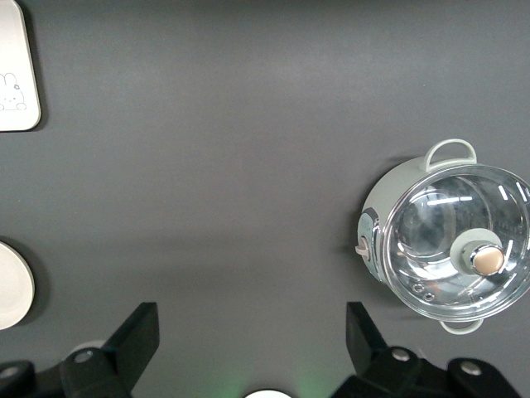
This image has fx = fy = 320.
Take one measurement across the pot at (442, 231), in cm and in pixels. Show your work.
Real size ≈ 23.6 cm
Edge pixels: (405, 304), (498, 168)
Size in pixels = √((498 − 405)² + (304 − 168)²) = 165 px
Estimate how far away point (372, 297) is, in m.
0.628
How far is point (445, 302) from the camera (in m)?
0.490
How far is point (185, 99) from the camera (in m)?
0.560
